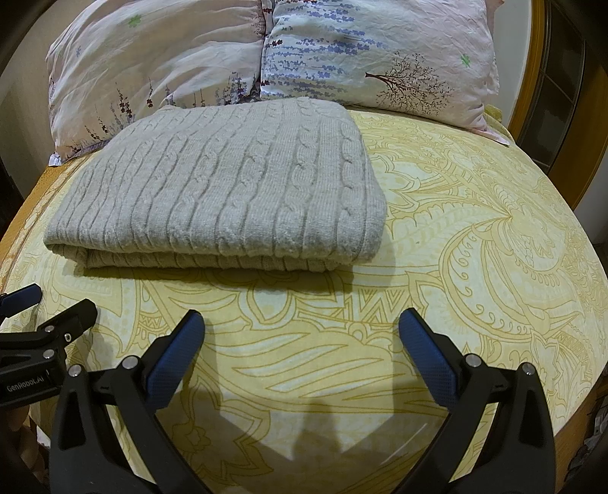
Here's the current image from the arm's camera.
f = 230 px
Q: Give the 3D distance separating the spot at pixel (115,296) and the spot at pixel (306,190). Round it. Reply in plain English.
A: Just about 13 centimeters.
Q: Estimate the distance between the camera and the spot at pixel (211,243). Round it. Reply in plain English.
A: Roughly 10 centimeters.
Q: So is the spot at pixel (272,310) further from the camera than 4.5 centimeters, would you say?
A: Yes.
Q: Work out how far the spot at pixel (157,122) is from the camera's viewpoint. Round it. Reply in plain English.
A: Around 16 centimeters.
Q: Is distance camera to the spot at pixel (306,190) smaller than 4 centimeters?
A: No.
